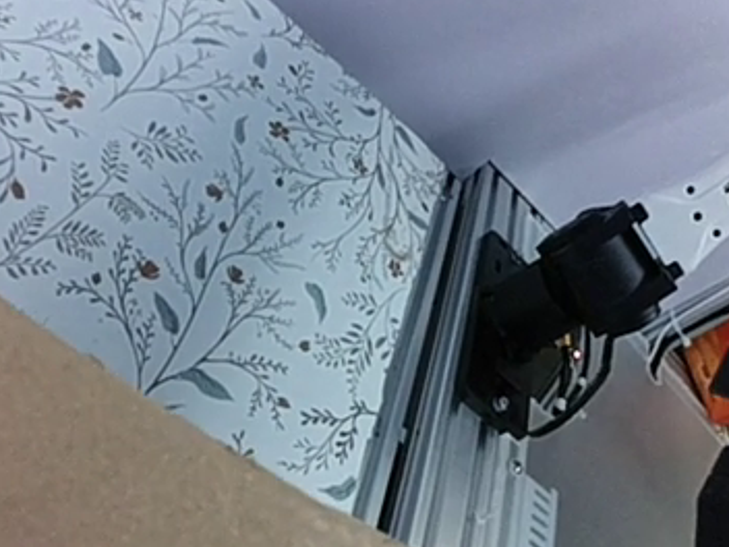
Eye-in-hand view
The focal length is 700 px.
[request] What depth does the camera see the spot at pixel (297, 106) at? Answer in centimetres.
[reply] It's 53 cm away.
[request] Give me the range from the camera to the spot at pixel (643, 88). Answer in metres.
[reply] I'd say 0.64 m.
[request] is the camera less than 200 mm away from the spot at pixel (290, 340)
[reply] no
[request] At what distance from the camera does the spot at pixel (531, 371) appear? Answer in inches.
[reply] It's 21 in away.
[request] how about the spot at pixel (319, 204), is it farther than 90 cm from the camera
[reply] no
